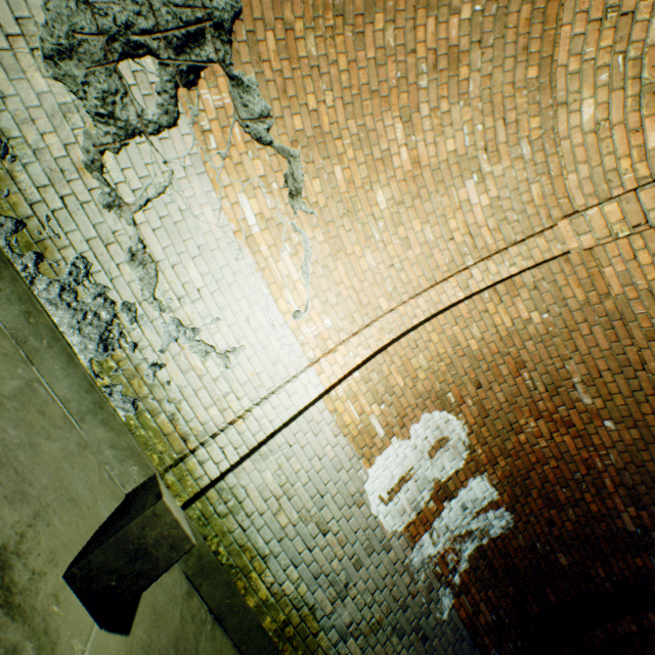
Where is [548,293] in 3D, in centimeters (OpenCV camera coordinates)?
(246, -38, 366)

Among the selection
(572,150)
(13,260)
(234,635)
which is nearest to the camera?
(13,260)

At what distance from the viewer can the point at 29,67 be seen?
2.07 m

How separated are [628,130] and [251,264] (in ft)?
11.1

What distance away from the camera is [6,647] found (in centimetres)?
115

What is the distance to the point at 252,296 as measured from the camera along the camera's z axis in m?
3.22

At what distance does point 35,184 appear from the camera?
2227 mm

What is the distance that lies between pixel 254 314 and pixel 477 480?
352 cm

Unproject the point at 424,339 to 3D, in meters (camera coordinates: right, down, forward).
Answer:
(1.19, 0.14, 4.02)

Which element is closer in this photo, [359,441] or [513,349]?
[359,441]

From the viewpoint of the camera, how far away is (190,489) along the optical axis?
2572mm

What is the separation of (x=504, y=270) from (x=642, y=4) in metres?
2.10

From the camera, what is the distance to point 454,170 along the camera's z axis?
140 inches

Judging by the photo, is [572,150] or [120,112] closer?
[120,112]

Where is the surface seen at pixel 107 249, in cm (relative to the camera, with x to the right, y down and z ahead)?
(-169, -60, 253)

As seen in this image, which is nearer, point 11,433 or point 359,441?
point 11,433

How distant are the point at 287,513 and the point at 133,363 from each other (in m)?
1.95

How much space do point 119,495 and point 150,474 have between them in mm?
253

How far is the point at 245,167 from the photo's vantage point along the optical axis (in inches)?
122

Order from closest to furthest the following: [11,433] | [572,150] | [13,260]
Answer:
[11,433] < [13,260] < [572,150]

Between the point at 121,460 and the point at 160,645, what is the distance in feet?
3.84

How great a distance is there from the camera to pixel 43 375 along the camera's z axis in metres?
2.24

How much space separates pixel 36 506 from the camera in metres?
1.74
